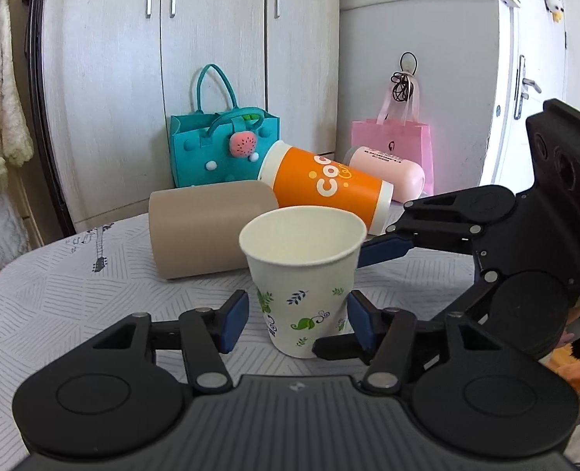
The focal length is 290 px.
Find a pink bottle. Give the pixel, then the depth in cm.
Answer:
(385, 171), 37.0 cm

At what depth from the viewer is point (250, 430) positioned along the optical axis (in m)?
0.043

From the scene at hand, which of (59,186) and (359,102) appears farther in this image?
(359,102)

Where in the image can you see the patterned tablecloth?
[58, 299]

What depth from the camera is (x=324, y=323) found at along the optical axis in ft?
0.518

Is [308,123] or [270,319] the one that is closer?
[270,319]

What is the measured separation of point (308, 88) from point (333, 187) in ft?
2.880

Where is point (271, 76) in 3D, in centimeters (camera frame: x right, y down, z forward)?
(-6.4, -54.1, 88.8)

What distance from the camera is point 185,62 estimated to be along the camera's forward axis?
69.8 cm

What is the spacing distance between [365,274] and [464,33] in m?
0.816

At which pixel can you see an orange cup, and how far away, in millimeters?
(327,187), 285 millimeters

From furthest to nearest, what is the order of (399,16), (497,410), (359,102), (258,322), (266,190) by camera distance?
(359,102), (399,16), (266,190), (258,322), (497,410)

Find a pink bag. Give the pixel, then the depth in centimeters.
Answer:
[393, 140], 87.6 centimeters

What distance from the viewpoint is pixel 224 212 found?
8.62 inches

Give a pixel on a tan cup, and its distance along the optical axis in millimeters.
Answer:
[210, 229], 214 millimeters

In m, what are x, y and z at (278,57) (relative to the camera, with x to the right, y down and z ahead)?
(-0.042, -0.611, 0.864)

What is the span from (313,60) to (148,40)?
61.3 cm

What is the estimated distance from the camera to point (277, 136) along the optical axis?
776 mm

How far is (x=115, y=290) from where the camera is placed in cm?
22.0

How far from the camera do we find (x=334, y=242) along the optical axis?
178mm

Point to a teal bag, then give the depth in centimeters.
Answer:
[222,152], 69.2 centimeters

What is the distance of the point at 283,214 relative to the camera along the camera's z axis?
185 millimetres

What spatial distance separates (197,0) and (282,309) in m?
0.901
